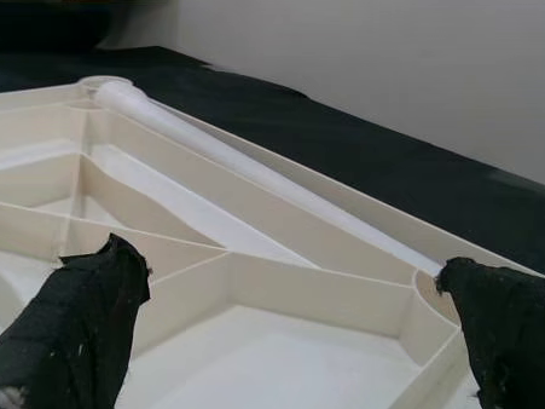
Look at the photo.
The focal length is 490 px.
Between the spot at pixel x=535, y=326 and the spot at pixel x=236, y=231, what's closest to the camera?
spot at pixel x=535, y=326
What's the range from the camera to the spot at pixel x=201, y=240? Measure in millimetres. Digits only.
309
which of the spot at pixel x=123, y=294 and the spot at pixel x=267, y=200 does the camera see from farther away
spot at pixel x=267, y=200
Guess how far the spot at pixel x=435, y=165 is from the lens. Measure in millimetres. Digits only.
511
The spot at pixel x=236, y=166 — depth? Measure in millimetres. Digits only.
350
